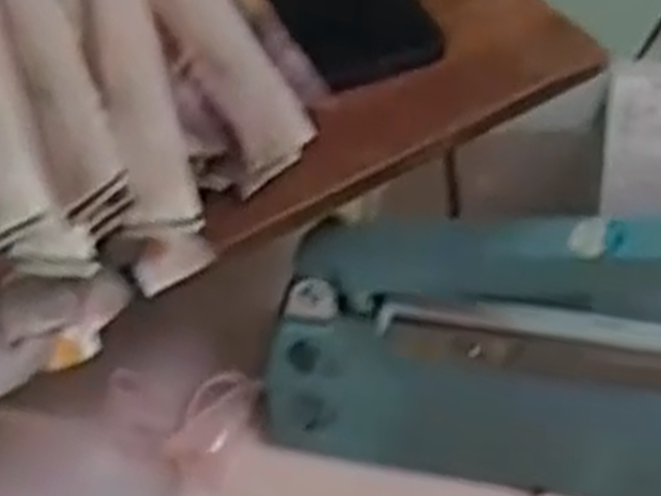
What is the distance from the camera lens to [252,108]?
504 millimetres

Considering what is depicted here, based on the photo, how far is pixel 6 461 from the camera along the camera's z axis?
585 millimetres

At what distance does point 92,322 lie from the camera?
45.8 cm

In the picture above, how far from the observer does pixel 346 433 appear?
22.56 inches

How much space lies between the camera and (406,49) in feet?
1.85

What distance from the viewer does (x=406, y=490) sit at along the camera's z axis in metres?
0.57

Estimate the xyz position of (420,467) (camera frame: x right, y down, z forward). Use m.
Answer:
(0.046, 0.112, 0.576)

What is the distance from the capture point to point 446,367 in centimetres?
55.5

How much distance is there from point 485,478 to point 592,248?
0.492 ft

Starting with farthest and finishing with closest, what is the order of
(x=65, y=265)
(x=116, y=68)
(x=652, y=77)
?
(x=652, y=77), (x=116, y=68), (x=65, y=265)

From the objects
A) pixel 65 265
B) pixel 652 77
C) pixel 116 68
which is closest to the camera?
pixel 65 265

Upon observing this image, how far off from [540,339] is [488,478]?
0.270 feet

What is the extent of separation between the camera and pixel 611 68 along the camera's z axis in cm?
56.9

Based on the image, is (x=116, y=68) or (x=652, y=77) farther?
(x=652, y=77)

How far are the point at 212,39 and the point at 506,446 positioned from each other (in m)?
0.24

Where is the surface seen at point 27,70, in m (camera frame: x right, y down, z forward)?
(-0.128, -0.075, 0.495)

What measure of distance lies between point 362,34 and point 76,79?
15.3 centimetres

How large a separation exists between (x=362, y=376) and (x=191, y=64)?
6.70 inches

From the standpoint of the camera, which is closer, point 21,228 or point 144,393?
point 21,228

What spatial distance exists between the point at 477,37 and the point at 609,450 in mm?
216

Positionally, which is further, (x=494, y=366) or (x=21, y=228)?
(x=494, y=366)

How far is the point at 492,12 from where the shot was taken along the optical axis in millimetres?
579

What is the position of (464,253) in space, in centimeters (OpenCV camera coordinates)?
(6.2, 0.3, 52.6)
